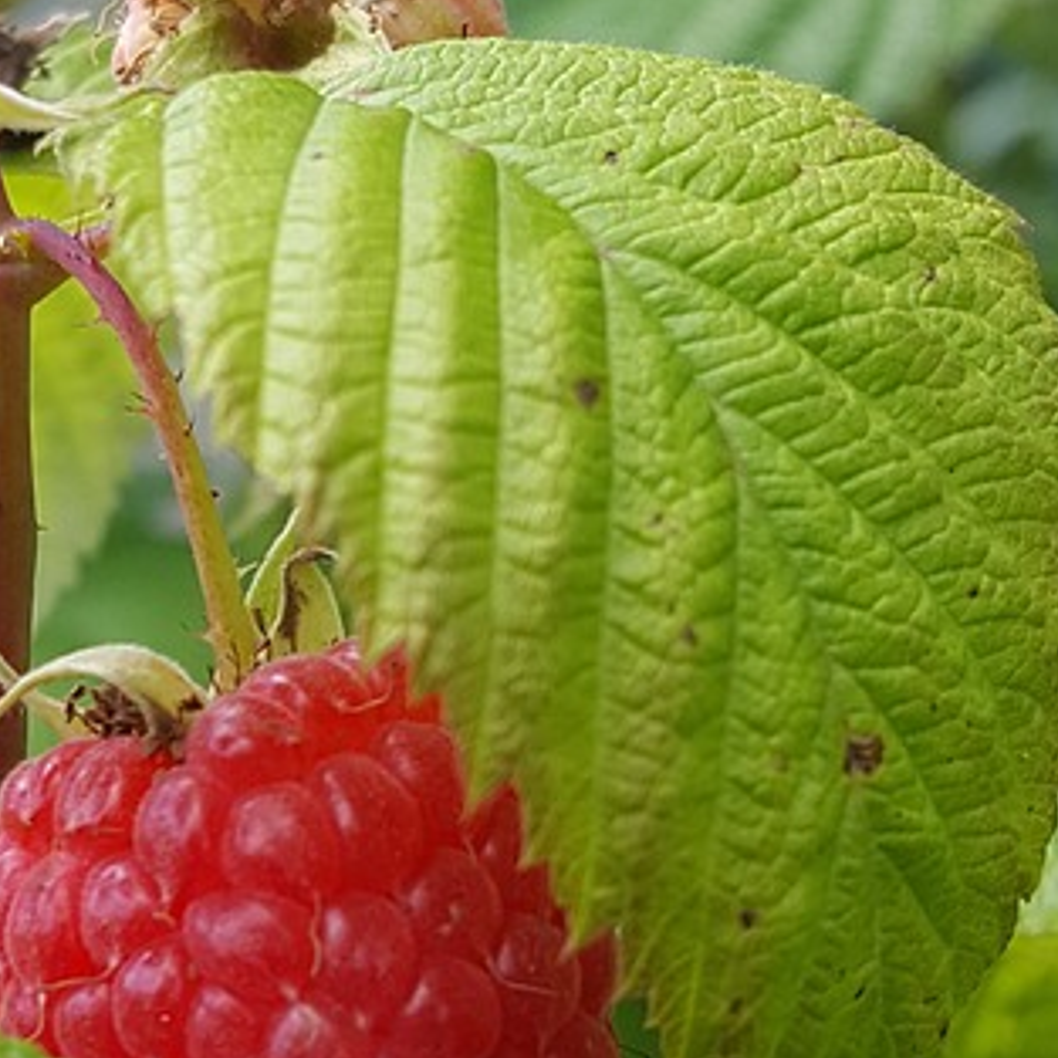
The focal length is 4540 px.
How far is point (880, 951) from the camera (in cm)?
12.8
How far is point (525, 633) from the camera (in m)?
0.126
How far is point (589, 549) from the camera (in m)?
0.128
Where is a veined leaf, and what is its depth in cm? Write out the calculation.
Pixel: (670, 512)
Edges: (383, 62), (975, 981)
Span in pixels = √((975 − 383)² + (981 − 62)²) = 1093 px
Actual span ≈ 3.1 cm
Depth = focal length × actual span ÷ span in pixels = 4540 × 3.1 ÷ 1093 = 12.9 cm
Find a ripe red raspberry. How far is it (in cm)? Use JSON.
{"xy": [319, 1049], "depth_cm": 13.7}
